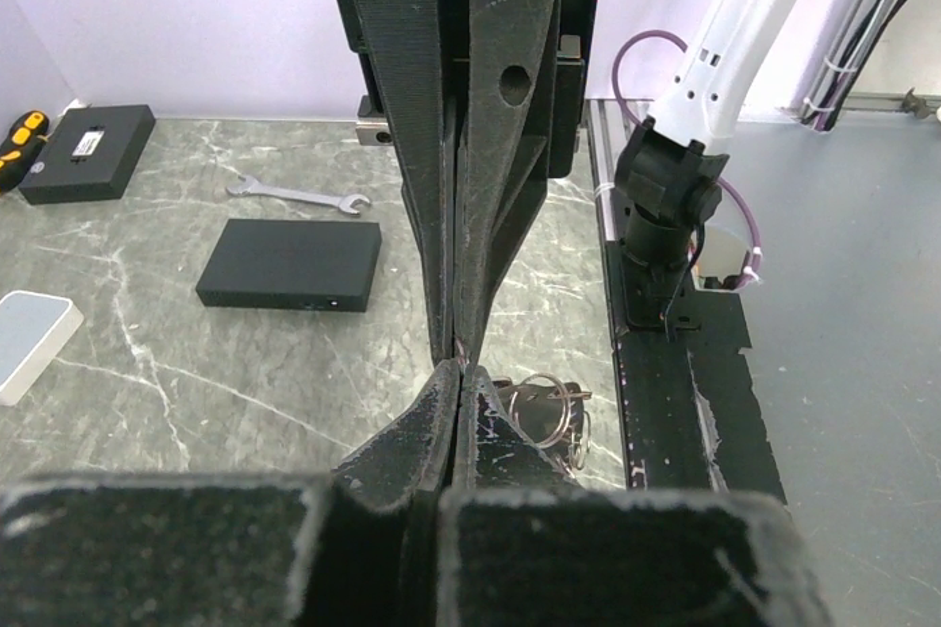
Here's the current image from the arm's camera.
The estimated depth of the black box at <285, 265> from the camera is 56.2 cm.
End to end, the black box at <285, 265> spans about 16.5 cm.
